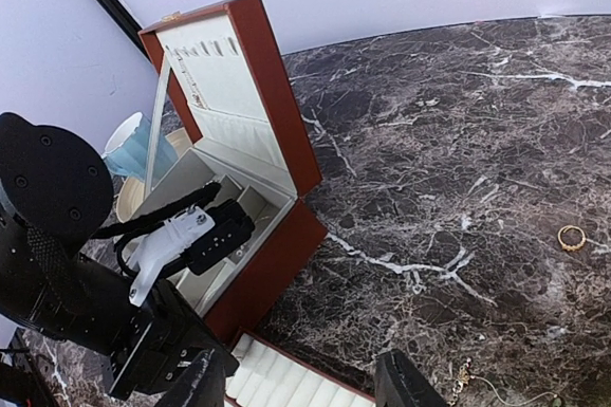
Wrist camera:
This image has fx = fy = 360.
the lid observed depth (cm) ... 34.1
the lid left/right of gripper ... left
